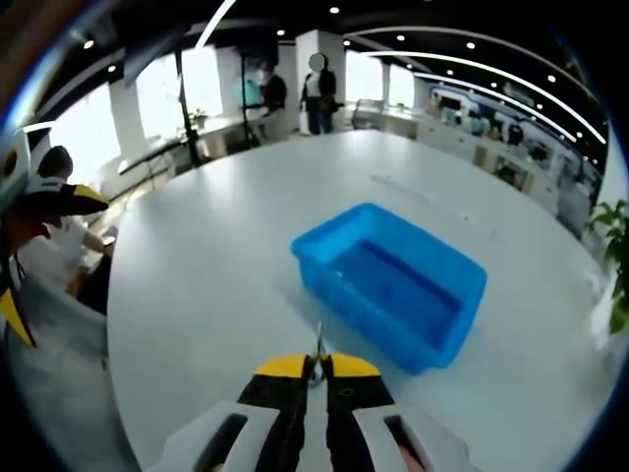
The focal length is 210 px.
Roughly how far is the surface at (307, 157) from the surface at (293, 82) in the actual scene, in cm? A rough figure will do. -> 360 cm.
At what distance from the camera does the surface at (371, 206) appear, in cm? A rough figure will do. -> 25 cm.
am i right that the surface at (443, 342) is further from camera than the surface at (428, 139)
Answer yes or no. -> No.
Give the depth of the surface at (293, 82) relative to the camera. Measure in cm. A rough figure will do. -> 282 cm.
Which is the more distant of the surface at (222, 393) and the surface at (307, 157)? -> The surface at (307, 157).
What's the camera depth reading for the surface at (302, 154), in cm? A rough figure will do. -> 57 cm.
